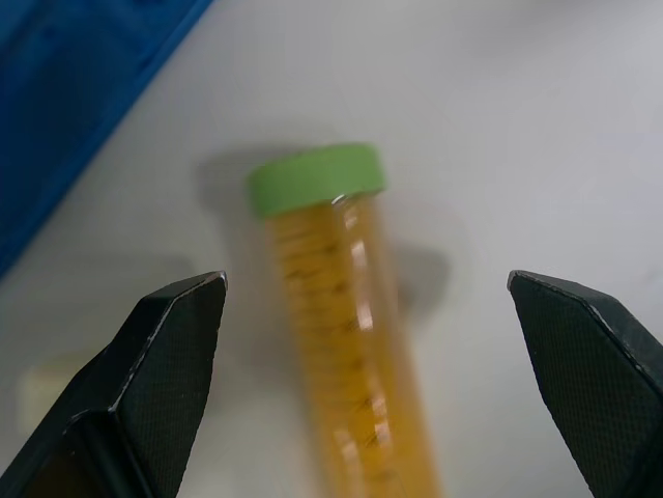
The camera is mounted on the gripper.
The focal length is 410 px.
**Estimate how far from the lens the yellow tube seen at <338, 311> is. In mm, please. Answer in JSON.**
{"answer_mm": 103}

**What's the depth to the spot at <381, 38> (mm)? Answer in JSON.**
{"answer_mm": 121}

**how far away is the spot at <128, 86> from the camera in this shot
In mm, please. Answer in JSON.**
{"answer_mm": 118}

**Please compare the spot at <79, 167> and the spot at <576, 350> and say which is nearer to the camera. Answer in JSON.**
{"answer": "spot at <576, 350>"}

**Tell me the distance from the viewpoint to the spot at <412, 279>. In mm, please. Answer in JSON.**
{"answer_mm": 120}

**Depth estimate for the spot at <349, 258>, please. In mm, please. Answer in JSON.**
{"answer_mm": 104}

**Report the depth value at the spot at <292, 205>. In mm, please. Answer in JSON.**
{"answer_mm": 99}

